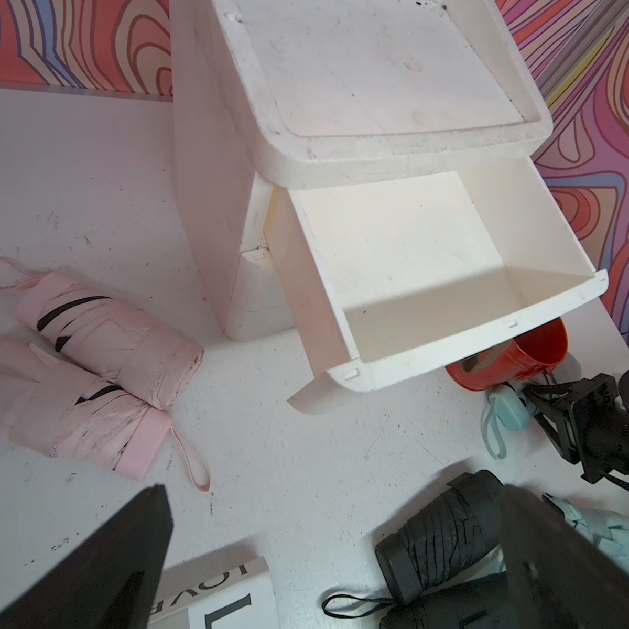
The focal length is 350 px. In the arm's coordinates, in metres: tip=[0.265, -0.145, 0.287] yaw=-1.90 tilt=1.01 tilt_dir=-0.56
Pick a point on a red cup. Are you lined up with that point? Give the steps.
Red cup: pixel (527, 357)
Where the gripper would land if it went straight down: (229, 514)
Offset right in the image ≈ 0.294 m
Offset up in the image ≈ 0.143 m
Image right, in the arm's axes = (cos(yaw), sin(yaw)) = (cos(-1.90), sin(-1.90)) = (-0.323, -0.946)
Image up, in the arm's axes = (-sin(yaw), cos(yaw)) = (0.946, -0.323)
Move = offset right × image right + offset up × image up = 0.294 × (-0.323, -0.946) + 0.143 × (0.946, -0.323) = (0.040, -0.324) m
Goal = tip + move = (0.265, -0.145) + (0.040, -0.324) = (0.305, -0.469) m
Length of the move = √(0.040² + (-0.324)²) = 0.326 m
Lined up (within 0.02 m)? 0.326 ≥ 0.02, so no
